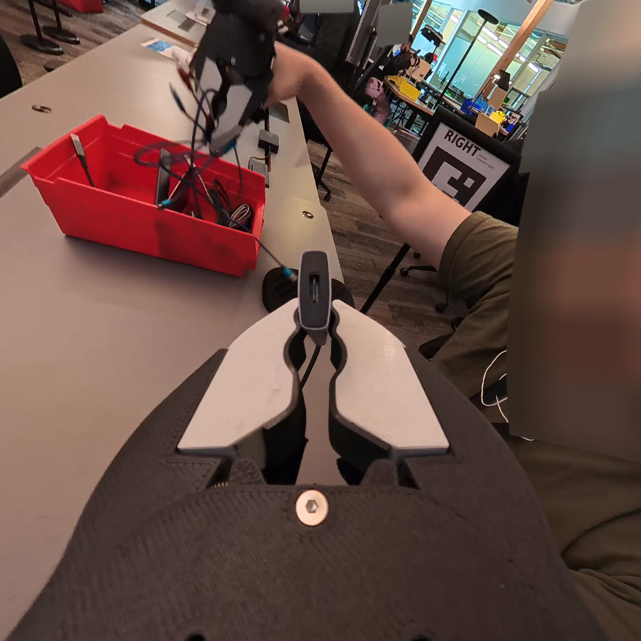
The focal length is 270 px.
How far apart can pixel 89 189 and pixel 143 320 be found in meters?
0.177

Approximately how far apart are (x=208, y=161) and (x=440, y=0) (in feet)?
24.211

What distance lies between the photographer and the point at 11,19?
2201mm

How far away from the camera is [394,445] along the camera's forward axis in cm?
6.4

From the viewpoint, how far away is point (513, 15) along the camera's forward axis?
182.85 inches

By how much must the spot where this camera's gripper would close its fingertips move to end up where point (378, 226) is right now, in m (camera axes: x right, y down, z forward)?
(0.530, -0.853, 2.331)

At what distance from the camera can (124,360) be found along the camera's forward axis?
1.092ft

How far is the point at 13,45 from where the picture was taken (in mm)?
1989

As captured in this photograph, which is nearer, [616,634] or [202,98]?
[616,634]

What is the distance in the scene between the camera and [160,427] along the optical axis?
0.224 ft

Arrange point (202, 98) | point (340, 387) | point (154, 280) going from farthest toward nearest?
point (154, 280) > point (202, 98) > point (340, 387)

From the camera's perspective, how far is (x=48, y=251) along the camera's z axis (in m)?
0.381

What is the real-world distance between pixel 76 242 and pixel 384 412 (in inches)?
20.87

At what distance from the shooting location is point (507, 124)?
3.727m

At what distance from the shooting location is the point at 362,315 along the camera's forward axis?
112mm

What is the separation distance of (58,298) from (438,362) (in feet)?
1.824

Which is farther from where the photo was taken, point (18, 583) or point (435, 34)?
point (435, 34)

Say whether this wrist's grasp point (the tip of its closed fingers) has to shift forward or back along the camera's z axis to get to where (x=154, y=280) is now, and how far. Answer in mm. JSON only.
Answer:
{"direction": "forward", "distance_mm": 275}

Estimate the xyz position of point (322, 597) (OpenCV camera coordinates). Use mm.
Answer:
(0, 41, 40)

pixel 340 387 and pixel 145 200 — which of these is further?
pixel 145 200

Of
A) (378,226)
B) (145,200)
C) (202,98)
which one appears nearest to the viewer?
(202,98)

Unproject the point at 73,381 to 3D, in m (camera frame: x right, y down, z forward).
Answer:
(-0.275, 0.068, 0.299)

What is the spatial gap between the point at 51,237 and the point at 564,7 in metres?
7.787

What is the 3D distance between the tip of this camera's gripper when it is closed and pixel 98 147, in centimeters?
56.3

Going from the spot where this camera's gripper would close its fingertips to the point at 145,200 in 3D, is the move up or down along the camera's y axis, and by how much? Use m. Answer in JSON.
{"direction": "up", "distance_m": 0.221}

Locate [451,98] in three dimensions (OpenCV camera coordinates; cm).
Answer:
(235.5, -399.1, 484.5)

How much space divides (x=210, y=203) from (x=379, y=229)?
2.164 meters
